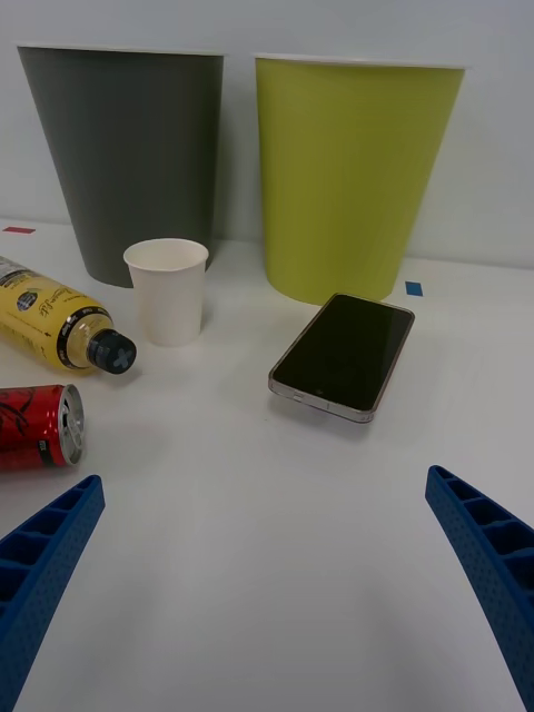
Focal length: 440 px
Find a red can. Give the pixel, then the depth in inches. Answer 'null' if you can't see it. (32, 425), 10.1 in
